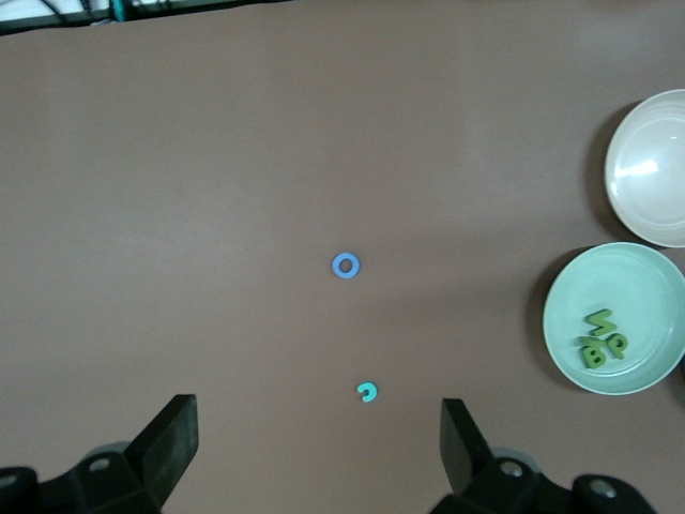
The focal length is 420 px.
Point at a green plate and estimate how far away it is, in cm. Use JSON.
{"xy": [642, 290], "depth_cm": 54.7}
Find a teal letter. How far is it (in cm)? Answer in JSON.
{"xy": [367, 393], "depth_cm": 54.1}
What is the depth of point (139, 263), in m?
0.52
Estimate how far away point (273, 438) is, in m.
0.54
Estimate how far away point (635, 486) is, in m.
0.57
